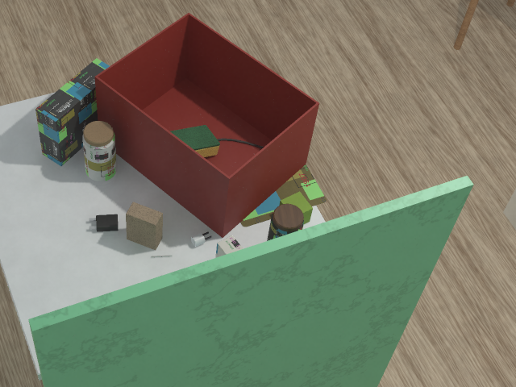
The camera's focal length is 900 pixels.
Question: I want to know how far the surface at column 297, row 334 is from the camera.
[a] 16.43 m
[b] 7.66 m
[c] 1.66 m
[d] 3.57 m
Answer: [c] 1.66 m

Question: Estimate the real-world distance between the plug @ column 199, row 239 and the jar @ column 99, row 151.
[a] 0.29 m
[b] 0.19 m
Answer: [a] 0.29 m

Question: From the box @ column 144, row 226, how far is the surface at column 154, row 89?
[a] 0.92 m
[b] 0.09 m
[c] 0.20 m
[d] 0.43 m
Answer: [d] 0.43 m

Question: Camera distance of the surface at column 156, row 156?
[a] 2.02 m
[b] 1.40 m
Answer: [a] 2.02 m

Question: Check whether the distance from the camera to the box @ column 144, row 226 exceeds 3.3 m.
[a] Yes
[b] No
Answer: [b] No

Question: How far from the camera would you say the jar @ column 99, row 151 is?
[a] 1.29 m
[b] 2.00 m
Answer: [b] 2.00 m

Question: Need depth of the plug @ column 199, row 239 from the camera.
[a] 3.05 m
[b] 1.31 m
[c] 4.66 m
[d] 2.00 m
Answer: [d] 2.00 m

